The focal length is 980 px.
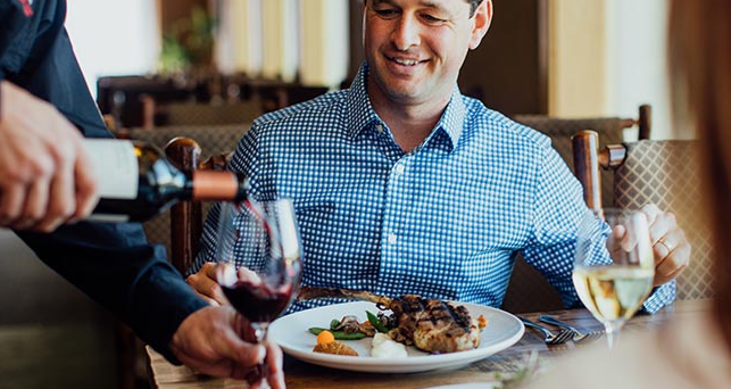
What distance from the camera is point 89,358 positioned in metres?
3.43

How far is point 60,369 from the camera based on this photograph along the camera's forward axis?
11.1ft

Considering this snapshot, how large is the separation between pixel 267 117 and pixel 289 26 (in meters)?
9.89

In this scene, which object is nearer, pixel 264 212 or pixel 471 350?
pixel 264 212

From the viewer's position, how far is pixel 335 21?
31.2 feet

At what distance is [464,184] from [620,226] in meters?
0.74

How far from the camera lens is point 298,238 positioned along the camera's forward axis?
1.12 metres

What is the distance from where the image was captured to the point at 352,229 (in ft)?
6.39

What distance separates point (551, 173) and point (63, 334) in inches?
79.2

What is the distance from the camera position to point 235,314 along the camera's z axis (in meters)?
1.19

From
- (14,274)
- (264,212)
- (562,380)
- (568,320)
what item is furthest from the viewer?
(14,274)

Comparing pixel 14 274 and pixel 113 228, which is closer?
pixel 113 228

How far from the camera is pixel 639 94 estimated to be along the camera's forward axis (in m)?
4.18

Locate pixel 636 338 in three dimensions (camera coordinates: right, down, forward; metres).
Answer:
(0.18, 0.09, 0.64)

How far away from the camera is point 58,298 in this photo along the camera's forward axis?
3.28 metres

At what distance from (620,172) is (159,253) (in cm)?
120

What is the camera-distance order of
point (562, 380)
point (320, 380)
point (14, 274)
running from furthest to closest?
point (14, 274)
point (320, 380)
point (562, 380)

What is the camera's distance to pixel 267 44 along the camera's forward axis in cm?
1336

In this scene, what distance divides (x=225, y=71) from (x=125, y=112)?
32.5ft

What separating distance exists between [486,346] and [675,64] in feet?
2.75

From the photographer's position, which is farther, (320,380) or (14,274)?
(14,274)

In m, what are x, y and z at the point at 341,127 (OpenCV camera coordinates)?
(-0.05, -0.14, 2.02)

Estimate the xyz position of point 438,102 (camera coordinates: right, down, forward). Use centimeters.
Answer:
(15, -19, 200)
